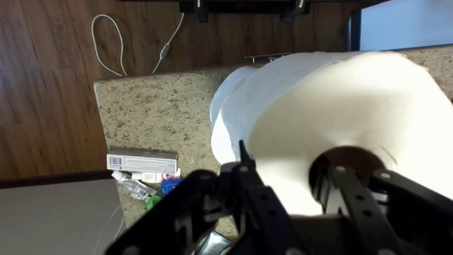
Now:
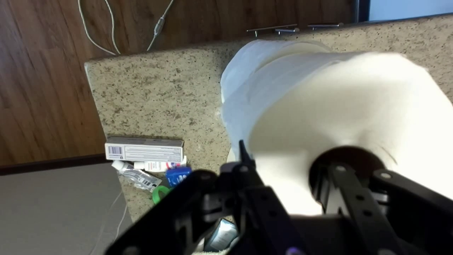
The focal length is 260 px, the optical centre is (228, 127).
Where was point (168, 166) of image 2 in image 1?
[163, 178]
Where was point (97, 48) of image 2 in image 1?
[106, 70]
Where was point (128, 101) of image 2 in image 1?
[130, 117]
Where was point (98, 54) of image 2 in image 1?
[106, 75]
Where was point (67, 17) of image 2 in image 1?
[80, 41]
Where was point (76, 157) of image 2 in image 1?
[78, 173]
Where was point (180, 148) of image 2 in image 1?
[175, 160]
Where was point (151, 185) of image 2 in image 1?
[147, 195]
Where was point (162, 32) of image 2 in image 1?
[167, 56]
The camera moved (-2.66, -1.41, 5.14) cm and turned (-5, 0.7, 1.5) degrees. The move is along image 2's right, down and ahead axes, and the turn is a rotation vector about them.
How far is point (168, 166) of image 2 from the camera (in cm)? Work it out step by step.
Same point in image 1: (163, 178)
Lens distortion: small
With the camera's turn undone = (163, 178) rotated by (5, -0.7, -1.5) degrees = (162, 157)
Shift in y = 157 - 166 = -9 px, too small to triangulate
Estimated depth ~ 52.6 cm
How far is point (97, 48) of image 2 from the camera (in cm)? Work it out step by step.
Same point in image 1: (106, 70)
Lens distortion: small
With the camera's turn undone = (106, 70) rotated by (5, -0.7, -1.5) degrees = (97, 49)
Shift in y = 49 - 48 = 1 px, too small to triangulate
Estimated depth ~ 129.8 cm
